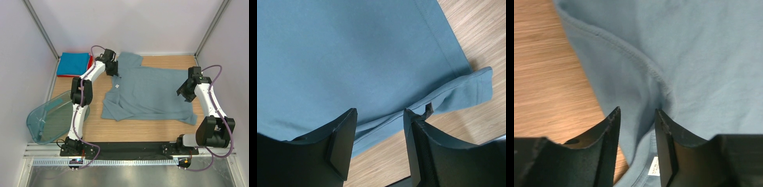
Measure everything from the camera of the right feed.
To reach the small white label seen at (x=653, y=165), the hand has to go right.
